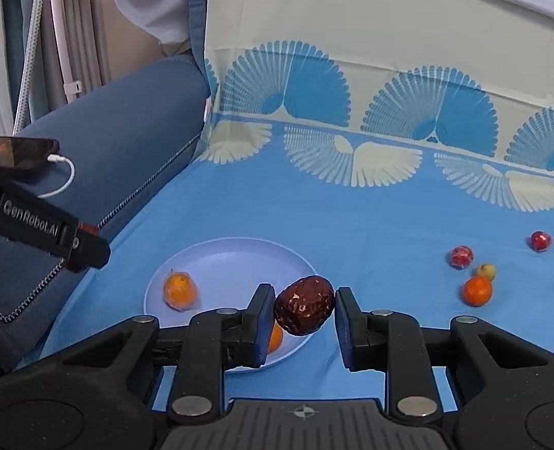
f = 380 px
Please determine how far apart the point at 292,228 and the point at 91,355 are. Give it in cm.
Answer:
Around 48.5 centimetres, point to point.
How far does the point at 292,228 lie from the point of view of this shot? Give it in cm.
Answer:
Roughly 55.8 centimetres.
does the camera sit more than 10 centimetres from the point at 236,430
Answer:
Nope.
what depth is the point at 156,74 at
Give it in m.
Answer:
Estimated at 0.689 metres.
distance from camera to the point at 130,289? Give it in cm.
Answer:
Maybe 44.5 centimetres.
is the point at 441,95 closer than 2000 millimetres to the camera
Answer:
Yep.
